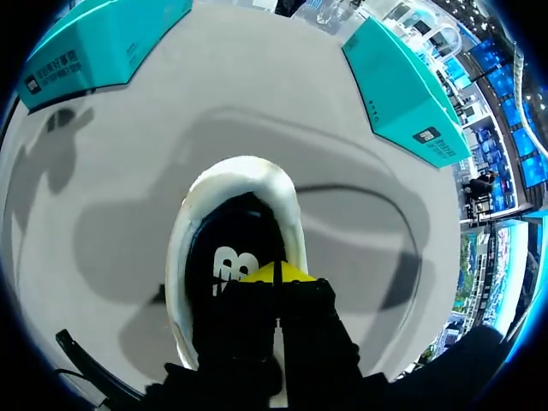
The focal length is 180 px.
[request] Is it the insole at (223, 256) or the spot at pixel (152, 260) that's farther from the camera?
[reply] The spot at pixel (152, 260).
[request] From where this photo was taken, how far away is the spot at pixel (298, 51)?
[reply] 27.1 centimetres.
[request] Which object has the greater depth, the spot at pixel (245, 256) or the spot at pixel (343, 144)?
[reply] The spot at pixel (343, 144).
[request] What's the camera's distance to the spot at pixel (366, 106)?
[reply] 29.5 centimetres.
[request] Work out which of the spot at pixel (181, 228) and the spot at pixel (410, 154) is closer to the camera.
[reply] The spot at pixel (181, 228).
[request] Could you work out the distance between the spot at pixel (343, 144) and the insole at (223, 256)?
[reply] 22.6 centimetres.
